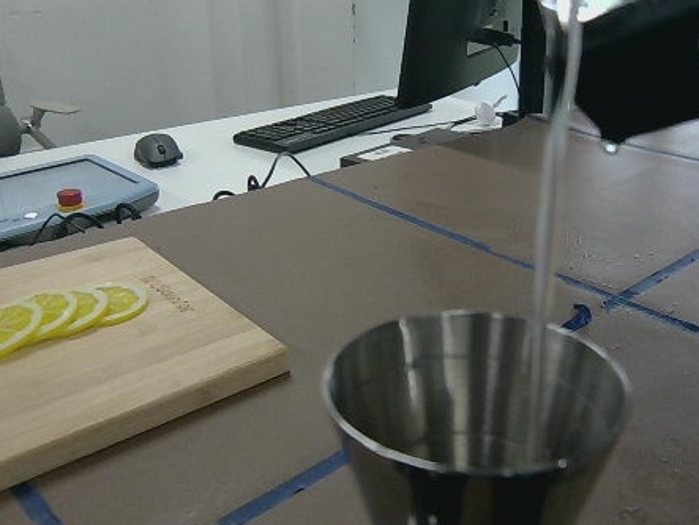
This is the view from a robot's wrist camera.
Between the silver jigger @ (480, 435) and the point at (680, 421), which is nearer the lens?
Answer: The silver jigger @ (480, 435).
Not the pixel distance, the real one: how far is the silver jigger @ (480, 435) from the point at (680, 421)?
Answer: 25.7 cm.
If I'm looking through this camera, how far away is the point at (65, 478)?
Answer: 38.6 cm.
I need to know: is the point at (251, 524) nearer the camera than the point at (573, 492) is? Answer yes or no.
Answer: No.
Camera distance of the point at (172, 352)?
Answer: 46.1 cm.
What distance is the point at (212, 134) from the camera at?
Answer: 141.6 cm.
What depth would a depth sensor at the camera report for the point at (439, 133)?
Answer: 114.2 cm.
